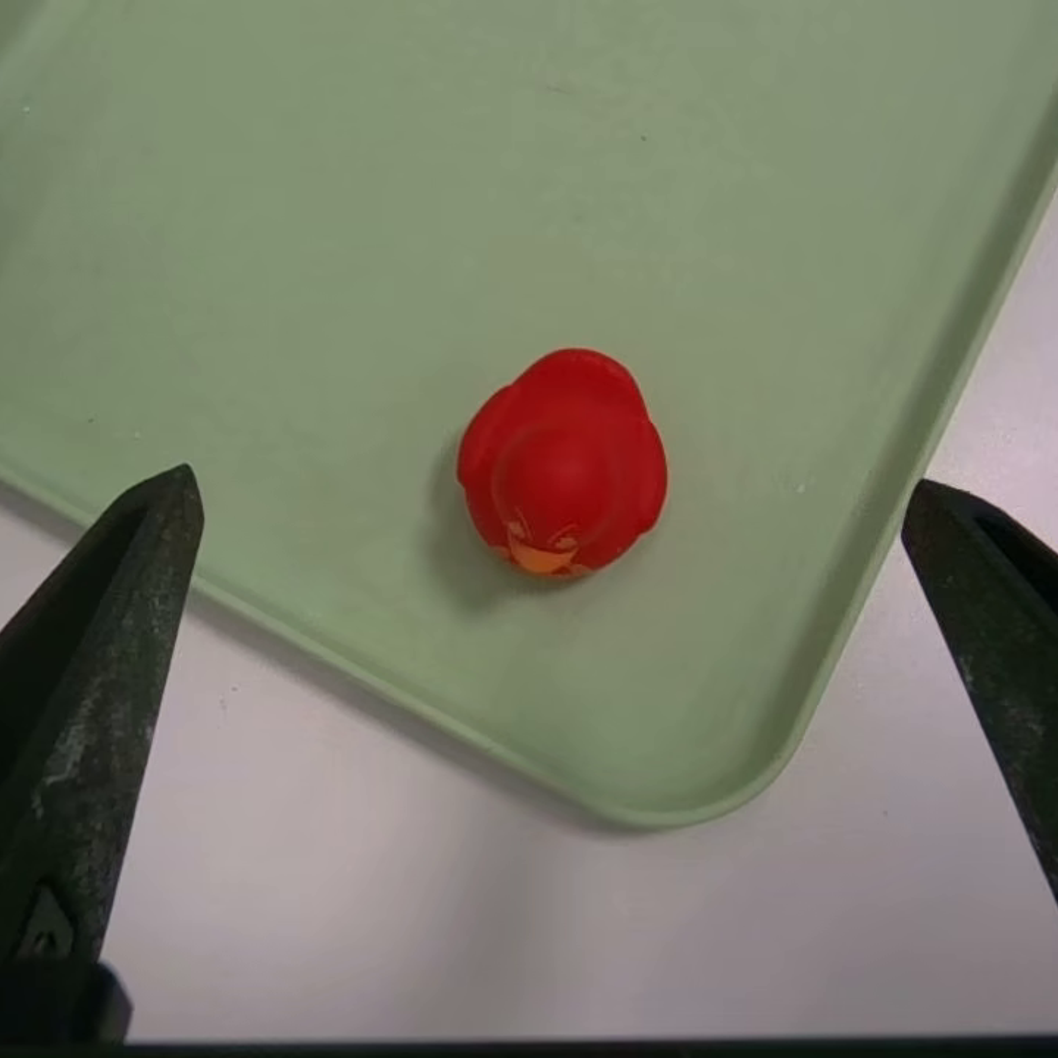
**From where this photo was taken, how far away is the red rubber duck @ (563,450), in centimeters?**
18.8cm

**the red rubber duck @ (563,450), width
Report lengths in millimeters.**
44mm

